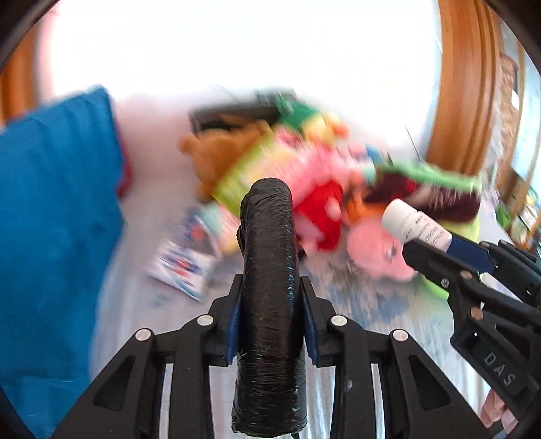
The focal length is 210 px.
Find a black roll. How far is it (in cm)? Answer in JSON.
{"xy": [269, 404], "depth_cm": 6.6}
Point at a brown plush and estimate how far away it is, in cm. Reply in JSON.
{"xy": [215, 150], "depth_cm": 30.9}
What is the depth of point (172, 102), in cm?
42.4
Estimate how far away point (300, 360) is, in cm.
8.2
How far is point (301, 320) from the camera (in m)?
0.092
